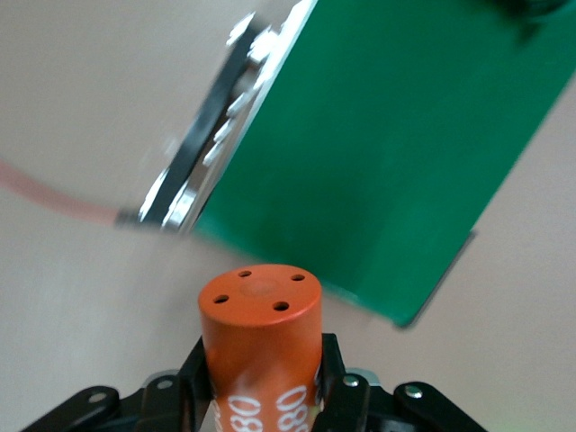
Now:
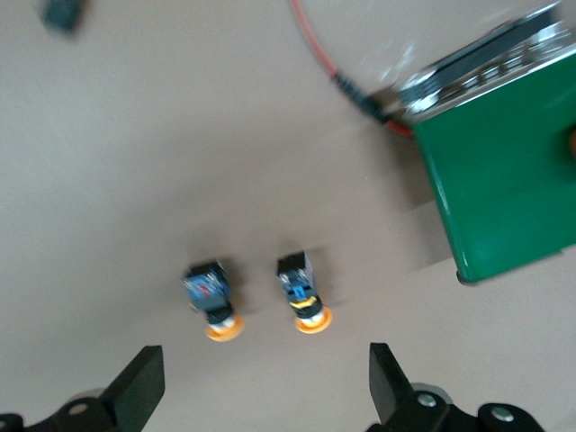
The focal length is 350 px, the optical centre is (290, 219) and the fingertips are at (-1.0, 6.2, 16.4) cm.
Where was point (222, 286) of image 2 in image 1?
out of view
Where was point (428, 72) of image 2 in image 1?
[162, 176]
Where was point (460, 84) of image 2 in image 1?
[202, 164]
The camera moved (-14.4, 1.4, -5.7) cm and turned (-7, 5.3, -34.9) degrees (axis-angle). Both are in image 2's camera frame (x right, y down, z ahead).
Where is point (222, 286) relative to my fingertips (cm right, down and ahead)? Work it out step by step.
In image 1: out of view, so can't triangulate
Depth by eye ~ 34.6 cm
Right of the camera = (x - centre x) * depth / focal length = (222 - 290) * 34.6 / 350 = -6.7 cm
Down from the camera = (y - centre y) * depth / focal length = (286 - 219) * 34.6 / 350 = 6.6 cm
From the fingertips = (right, down, depth) - fingertips = (-6.7, 6.6, 34.6) - (-1.0, 6.2, 16.4) = (-5.7, 0.4, 18.2) cm
Is that point where the fingertips would close? no
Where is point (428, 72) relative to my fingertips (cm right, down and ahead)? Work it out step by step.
In image 1: (162, 176)
Lens distortion: small
Without the rotation = (162, 176) rotated by (7, -5.3, 34.9) degrees = (186, 51)
Shift in x = 186 - 428 = -242 px
Pixels from centre = 186 - 290 = -104 px
Depth = (focal length * move right - pixels from centre * move ahead) / shift = (350 * (-14.4) - (-104) * (-5.7)) / (-242) = (-5040 - 592.8) / (-242) = -5632.8 / (-242) = 23.3 cm
Right of the camera ~ 9.3 cm
Down from the camera ~ -9.9 cm
From the fingertips = (right, down, depth) - fingertips = (9.3, -9.9, 23.3) - (-1.0, 6.2, 16.4) = (10.3, -16.1, 6.9) cm
Is that point where the fingertips would close? no
